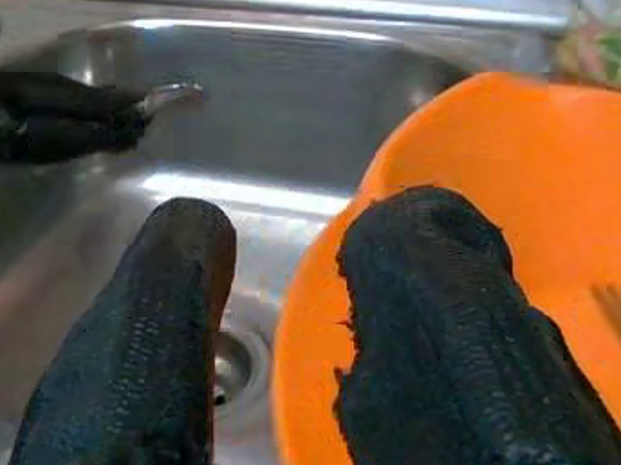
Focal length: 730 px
**Distance between the spot at pixel x=78, y=345 and the spot at pixel x=399, y=417 please
A) 0.034 m
B) 0.021 m**
A

**How much is the distance from the spot at pixel x=450, y=215 to the spot at pixel x=585, y=53?
A) 0.210 m
B) 0.412 m**
B

**Okay, the spot at pixel x=268, y=107 versus the spot at pixel x=138, y=103: which one's closer to the camera?
A) the spot at pixel x=138, y=103
B) the spot at pixel x=268, y=107**
A

